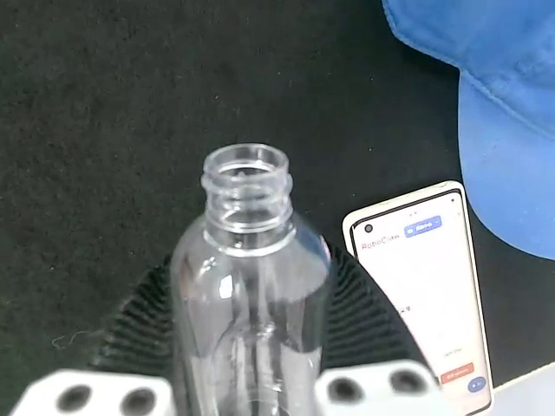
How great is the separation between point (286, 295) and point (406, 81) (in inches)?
6.15

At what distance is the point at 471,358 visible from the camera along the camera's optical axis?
25.4cm

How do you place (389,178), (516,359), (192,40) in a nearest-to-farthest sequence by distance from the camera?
(192,40) < (389,178) < (516,359)

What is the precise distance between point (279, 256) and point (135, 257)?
124 millimetres

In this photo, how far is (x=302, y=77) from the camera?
0.202 meters

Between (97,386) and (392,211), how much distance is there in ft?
0.598

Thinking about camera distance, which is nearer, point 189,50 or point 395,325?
point 395,325

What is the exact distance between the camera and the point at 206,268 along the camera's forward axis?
0.354 ft

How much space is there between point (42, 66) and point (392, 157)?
181 millimetres

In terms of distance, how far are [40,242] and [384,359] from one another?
0.579 ft

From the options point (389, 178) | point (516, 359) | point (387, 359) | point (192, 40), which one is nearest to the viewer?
point (387, 359)

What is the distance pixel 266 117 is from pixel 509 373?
24.4 cm

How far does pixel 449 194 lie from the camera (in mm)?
229

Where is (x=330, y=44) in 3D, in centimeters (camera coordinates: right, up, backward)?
(3.0, 8.1, -20.1)

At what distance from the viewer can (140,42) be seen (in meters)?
0.184

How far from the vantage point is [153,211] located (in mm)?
202

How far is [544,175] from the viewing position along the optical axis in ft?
0.772

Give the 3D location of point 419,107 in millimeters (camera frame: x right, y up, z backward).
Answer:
(81, 54, -218)

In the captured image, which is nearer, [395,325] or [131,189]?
[395,325]

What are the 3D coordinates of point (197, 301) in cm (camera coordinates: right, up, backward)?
(-2.0, -2.7, -10.8)

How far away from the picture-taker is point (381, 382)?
77 mm

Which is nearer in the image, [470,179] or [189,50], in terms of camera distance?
[189,50]

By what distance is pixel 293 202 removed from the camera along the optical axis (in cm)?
21.6
